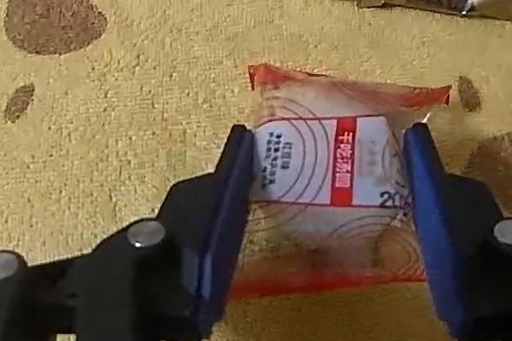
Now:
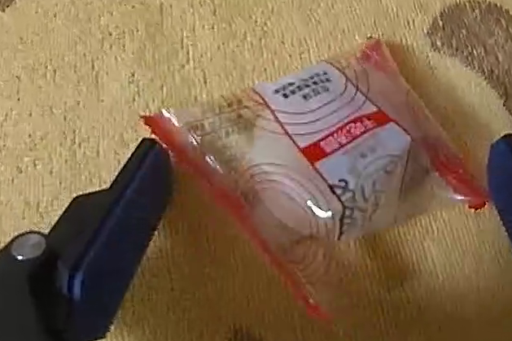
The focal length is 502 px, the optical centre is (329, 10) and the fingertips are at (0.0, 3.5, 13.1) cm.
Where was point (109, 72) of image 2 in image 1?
[128, 205]
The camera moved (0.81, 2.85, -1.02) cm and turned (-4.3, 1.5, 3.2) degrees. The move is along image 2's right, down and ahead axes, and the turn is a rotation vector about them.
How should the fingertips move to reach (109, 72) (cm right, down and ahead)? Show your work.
In image 1: (128, 205)
Lens distortion: too large to triangulate
Depth ≈ 13.2 cm
Right of the camera ≈ -6.3 cm
Down from the camera ≈ 1.8 cm
Offset = (right, down, depth) - fingertips = (-6.3, 1.8, 13.2) - (0.0, 3.5, 13.1) = (-6.3, -1.7, 0.1) cm
Between the fingers? no
